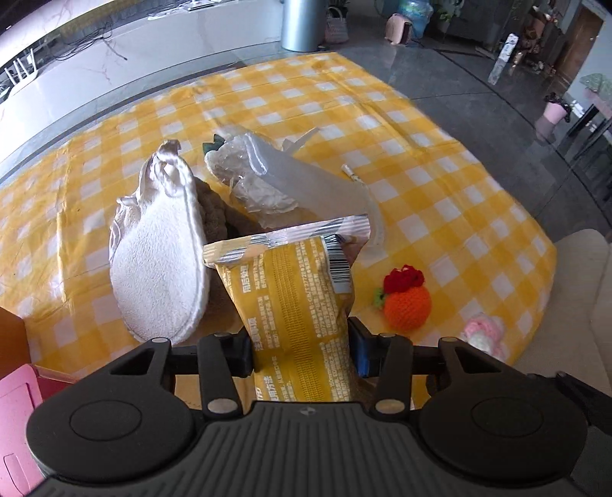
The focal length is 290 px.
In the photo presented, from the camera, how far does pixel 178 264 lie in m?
0.177

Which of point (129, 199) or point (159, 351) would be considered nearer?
point (159, 351)

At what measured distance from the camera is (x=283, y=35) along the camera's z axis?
122.3 centimetres

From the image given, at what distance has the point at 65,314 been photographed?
197 mm

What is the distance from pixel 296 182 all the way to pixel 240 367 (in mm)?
147

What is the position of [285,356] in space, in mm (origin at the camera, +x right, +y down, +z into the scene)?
(-9, 41, 110)

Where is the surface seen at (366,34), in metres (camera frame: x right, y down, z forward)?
(0.419, -1.558, 1.542)

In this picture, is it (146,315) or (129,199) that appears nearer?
(146,315)

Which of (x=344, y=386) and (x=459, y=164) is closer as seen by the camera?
(x=344, y=386)

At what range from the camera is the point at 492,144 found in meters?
1.091

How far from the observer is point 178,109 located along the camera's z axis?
339 millimetres

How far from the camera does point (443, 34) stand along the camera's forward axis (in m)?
1.737

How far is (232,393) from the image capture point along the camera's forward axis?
0.065 m

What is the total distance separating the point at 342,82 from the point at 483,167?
258 millimetres

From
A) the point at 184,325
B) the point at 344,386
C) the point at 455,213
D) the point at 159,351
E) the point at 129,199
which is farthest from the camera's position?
the point at 455,213

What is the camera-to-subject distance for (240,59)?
116.8cm

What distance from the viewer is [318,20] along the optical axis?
1119 millimetres

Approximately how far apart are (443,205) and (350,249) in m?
0.228

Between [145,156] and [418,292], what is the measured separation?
33.0 cm

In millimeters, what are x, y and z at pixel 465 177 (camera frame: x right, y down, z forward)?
(212, -104, 330)

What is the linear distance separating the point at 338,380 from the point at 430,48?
2.439 m

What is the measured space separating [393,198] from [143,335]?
27.2cm

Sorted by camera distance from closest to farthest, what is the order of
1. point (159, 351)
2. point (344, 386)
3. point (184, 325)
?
point (159, 351), point (344, 386), point (184, 325)
